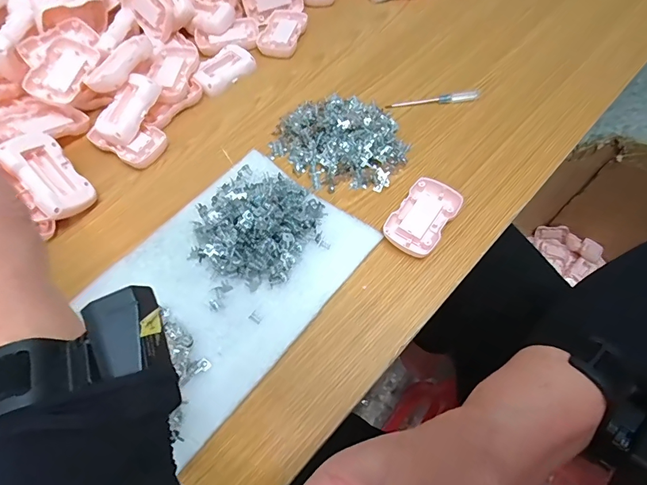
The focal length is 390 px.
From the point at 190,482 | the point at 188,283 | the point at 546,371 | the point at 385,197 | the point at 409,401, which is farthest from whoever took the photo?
the point at 409,401

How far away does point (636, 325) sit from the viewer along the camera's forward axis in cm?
29.2

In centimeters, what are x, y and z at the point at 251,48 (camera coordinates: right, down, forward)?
(-10.1, -27.5, 55.6)

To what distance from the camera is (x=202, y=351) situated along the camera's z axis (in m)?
0.349

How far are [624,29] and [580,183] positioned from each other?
360 millimetres

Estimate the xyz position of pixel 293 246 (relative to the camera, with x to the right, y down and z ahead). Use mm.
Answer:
(-29, 4, 387)

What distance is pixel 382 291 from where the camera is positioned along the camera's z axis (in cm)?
37.7

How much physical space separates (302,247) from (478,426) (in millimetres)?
241

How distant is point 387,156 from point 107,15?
0.447 meters

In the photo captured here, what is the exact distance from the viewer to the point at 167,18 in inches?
21.31

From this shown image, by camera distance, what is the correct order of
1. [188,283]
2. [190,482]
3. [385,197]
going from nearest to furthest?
[190,482] → [188,283] → [385,197]

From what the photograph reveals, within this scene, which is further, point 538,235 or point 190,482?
point 538,235

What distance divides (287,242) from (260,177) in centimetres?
9.5

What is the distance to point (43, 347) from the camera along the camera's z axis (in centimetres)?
20.7

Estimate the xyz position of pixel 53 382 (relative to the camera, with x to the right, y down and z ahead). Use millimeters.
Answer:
(-133, 69, 198)

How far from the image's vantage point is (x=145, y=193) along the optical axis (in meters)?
0.456

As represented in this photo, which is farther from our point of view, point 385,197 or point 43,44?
point 43,44

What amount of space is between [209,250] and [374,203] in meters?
0.180

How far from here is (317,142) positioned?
458 millimetres

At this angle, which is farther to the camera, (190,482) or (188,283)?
(188,283)

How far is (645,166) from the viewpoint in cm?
83.9

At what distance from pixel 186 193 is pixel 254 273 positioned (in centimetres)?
15.0

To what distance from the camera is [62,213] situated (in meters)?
0.407
